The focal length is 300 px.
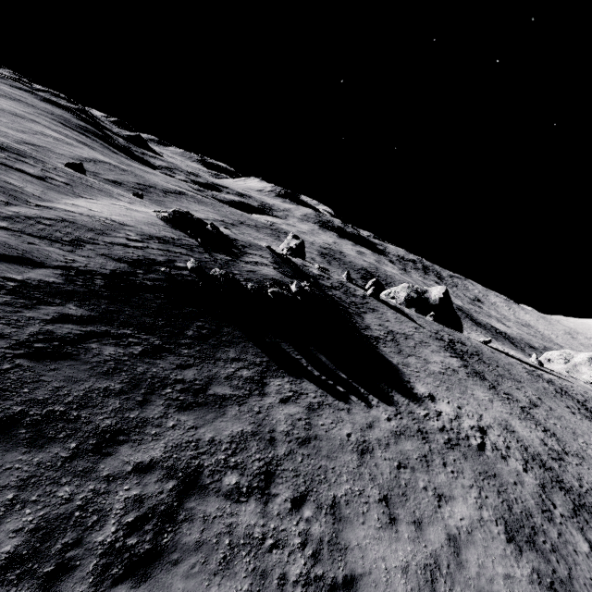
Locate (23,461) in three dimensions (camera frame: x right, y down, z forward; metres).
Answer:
(-5.33, 3.23, 5.79)

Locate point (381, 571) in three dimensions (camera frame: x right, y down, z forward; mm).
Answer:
(2118, 6813, 7328)

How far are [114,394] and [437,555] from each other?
33.5 ft

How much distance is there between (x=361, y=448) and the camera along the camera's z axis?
1130 cm

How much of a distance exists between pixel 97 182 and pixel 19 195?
12889 millimetres

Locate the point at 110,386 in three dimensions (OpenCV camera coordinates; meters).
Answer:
(-5.25, 2.55, 8.38)

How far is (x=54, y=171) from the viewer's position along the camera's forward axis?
2255 centimetres

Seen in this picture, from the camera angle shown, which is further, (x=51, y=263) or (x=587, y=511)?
(x=587, y=511)

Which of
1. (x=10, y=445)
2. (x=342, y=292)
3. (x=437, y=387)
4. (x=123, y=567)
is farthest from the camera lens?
(x=342, y=292)

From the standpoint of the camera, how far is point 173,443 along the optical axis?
7.86 meters

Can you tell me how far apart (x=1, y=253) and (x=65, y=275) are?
202 centimetres

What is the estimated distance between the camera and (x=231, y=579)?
5816mm

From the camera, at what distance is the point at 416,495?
10273 millimetres

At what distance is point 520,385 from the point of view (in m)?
30.9

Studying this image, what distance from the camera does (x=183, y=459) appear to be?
7605mm

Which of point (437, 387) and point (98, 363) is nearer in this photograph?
point (98, 363)

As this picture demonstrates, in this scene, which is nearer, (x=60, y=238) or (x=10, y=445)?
(x=10, y=445)

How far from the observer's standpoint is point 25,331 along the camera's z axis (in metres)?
8.45

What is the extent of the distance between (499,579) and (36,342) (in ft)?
48.7

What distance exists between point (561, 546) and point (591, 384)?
241 feet

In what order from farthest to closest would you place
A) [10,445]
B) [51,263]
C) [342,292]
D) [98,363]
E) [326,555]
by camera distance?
[342,292] → [51,263] → [98,363] → [326,555] → [10,445]

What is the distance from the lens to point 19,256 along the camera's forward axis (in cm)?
1140

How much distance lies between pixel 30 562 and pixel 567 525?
18.0m
